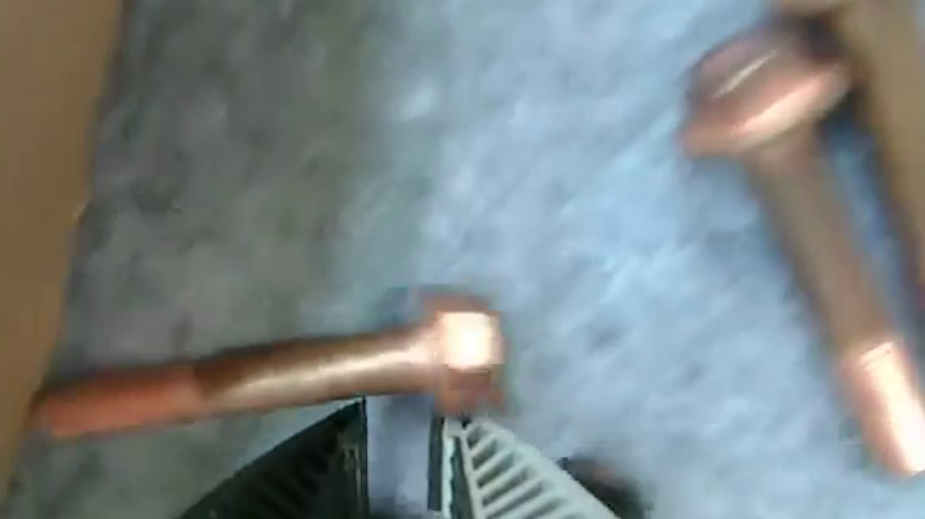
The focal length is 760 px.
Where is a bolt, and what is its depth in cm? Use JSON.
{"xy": [259, 376], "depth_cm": 11.2}
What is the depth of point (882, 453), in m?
0.112
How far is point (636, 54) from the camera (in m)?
0.094
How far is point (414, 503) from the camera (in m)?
0.124
